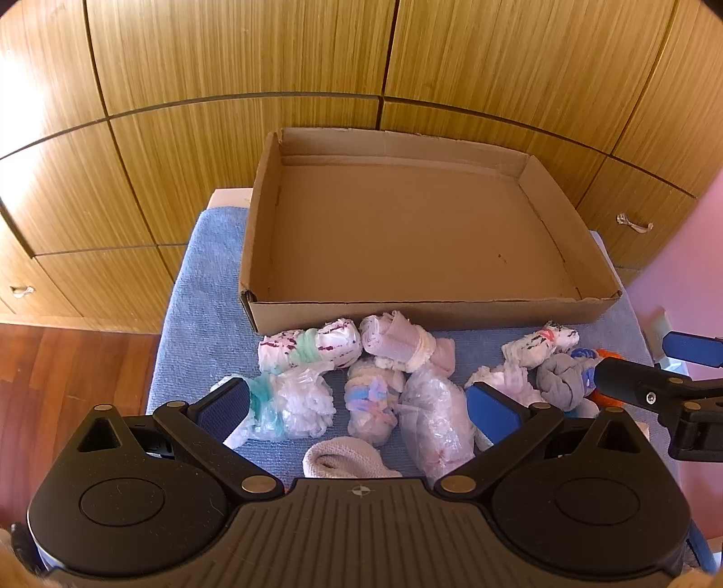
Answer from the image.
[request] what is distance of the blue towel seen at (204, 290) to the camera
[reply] I'd estimate 25.1 centimeters.
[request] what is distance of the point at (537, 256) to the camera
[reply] I'd estimate 30.8 centimeters.
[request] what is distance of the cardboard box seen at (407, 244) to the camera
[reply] I'd estimate 29.4 centimeters.
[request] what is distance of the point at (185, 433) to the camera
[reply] I'd estimate 7.5 centimeters.
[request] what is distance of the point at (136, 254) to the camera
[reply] I'd estimate 48.2 centimeters.
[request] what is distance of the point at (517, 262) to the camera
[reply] I'd estimate 29.9 centimeters.
